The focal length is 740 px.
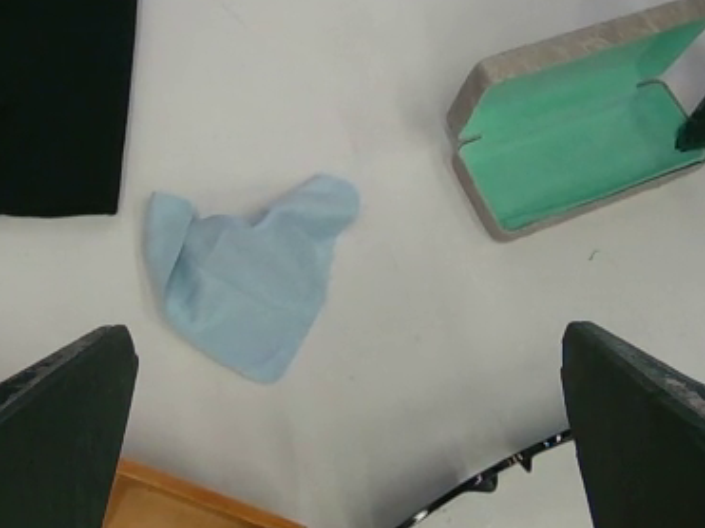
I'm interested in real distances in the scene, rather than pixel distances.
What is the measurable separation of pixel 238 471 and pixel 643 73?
343 millimetres

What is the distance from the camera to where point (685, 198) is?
0.472m

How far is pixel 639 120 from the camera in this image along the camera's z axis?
48.6cm

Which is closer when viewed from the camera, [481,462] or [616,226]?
[481,462]

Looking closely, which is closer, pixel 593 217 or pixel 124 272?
pixel 124 272

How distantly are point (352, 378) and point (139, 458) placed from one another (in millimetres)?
115

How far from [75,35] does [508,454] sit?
347 mm

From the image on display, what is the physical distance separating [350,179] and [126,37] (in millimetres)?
162

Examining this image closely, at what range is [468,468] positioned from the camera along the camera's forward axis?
39.1 cm

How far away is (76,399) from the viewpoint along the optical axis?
0.118 meters

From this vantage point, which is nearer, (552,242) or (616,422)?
(616,422)

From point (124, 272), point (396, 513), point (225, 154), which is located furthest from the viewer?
point (225, 154)

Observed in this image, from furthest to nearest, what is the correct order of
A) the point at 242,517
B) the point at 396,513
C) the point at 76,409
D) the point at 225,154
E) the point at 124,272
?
1. the point at 225,154
2. the point at 124,272
3. the point at 396,513
4. the point at 242,517
5. the point at 76,409

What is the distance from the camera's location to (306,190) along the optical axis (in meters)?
0.429

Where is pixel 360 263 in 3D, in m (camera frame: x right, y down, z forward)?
(0.004, -0.001, 0.424)

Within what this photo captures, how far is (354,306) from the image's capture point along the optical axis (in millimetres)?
414

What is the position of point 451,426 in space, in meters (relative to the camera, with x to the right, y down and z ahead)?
(0.053, 0.086, 0.397)

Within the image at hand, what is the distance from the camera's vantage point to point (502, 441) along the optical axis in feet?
1.307

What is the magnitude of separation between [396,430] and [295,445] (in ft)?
0.175

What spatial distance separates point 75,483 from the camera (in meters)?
0.117

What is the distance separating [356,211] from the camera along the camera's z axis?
43.3cm

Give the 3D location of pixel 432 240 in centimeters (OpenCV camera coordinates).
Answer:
(4.7, -1.4, 43.6)

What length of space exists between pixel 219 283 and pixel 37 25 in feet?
0.638
